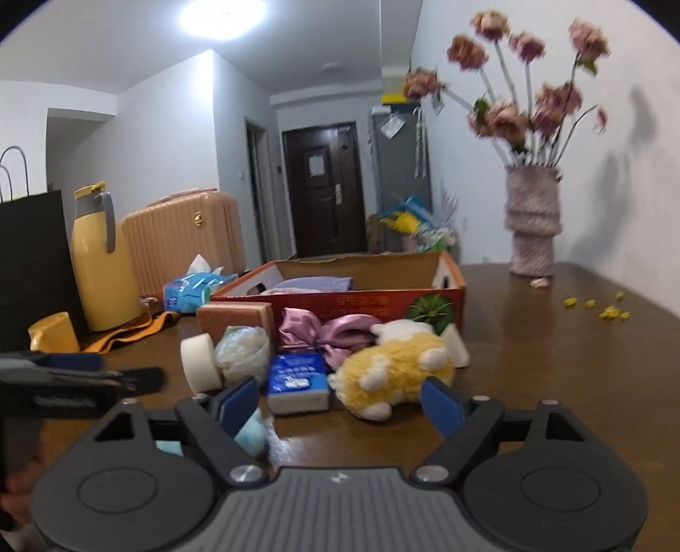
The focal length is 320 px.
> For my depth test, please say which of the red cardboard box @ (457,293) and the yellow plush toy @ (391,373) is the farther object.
The red cardboard box
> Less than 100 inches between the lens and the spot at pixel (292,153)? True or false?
False
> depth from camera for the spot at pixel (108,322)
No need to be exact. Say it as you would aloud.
Twenty-one inches
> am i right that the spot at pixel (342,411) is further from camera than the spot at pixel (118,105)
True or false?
False
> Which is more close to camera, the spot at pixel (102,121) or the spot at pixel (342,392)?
The spot at pixel (342,392)
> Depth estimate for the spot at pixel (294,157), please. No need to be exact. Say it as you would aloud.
One hundred seventy-nine inches
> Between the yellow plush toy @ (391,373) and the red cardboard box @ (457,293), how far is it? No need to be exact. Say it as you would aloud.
Six inches
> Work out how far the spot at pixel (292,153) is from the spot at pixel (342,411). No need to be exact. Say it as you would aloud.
One hundred ninety-seven inches
